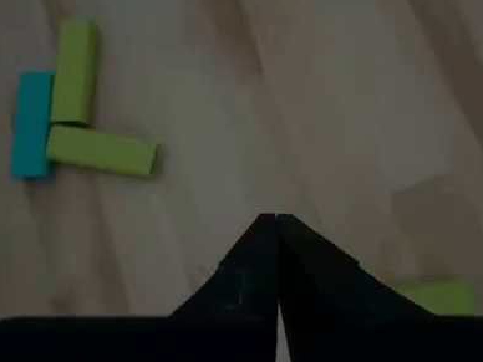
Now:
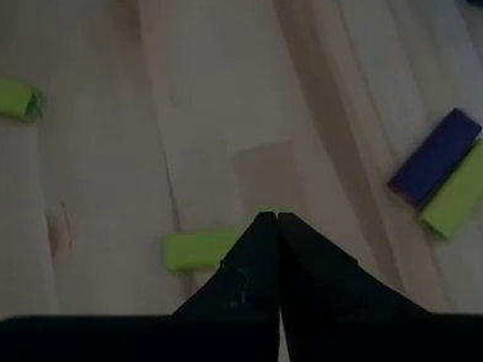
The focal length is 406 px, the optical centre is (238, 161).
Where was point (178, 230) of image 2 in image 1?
hidden
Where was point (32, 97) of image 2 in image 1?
[156, 155]
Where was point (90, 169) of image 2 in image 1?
[229, 227]
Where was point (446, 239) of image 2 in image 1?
out of view
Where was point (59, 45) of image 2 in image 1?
[168, 86]
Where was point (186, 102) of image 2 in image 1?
[325, 138]
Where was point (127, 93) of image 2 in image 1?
[256, 134]
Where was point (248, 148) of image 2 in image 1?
[407, 185]
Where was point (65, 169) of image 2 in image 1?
[201, 229]
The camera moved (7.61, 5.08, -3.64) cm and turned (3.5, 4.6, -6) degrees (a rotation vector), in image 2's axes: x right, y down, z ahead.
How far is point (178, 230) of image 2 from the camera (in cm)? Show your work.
Match in image 1: hidden, so can't triangulate
Depth by eye ≈ 28.3 cm
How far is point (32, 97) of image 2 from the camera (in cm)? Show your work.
Match in image 1: (156, 155)
Lens distortion: small
Without the rotation = (156, 155) rotated by (-3.5, -4.6, 6) degrees = (121, 169)
Shift in x = 121 − 32 = 89 px
Pixels from centre = 121 − 238 = -117 px
Depth = (focal length × move right − pixels from centre × move ahead) / shift = (406 × 7.61 − (-117) × (-3.64)) / 89 = (3089.66 − 425.88) / 89 = 2663.78 / 89 = 29.9 cm
